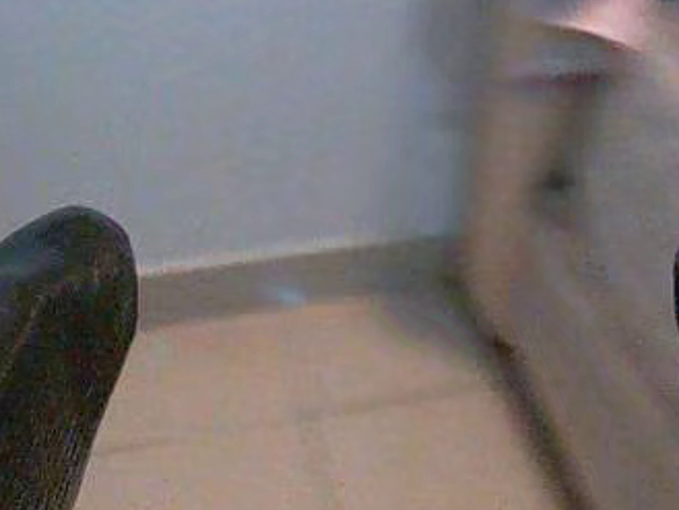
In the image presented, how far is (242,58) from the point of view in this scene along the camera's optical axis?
803 mm

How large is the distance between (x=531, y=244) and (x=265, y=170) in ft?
0.968

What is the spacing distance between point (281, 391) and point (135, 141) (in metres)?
0.321

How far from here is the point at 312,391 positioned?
95.0 cm

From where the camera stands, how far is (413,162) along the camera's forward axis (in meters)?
0.912

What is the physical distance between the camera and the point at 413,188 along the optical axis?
93.5cm

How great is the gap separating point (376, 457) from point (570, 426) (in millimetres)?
202

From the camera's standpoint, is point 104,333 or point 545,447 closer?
point 104,333

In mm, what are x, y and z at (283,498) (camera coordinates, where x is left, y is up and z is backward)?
(56, -244, -871)

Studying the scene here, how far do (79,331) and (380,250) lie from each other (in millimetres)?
930

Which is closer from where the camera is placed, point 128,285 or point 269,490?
point 128,285

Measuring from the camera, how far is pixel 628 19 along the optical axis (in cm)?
66.2

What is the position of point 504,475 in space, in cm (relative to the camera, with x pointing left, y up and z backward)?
(-17.0, -22.5, -88.1)

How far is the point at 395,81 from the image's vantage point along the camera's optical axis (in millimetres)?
848

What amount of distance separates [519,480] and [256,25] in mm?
528

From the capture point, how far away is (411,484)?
0.878m

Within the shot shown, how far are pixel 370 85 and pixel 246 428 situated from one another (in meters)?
0.389

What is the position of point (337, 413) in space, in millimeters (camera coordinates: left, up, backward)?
(2, -172, -931)

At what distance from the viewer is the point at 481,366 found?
3.186 feet

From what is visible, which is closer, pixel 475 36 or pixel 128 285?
pixel 128 285

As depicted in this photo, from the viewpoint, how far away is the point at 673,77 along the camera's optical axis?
621 mm
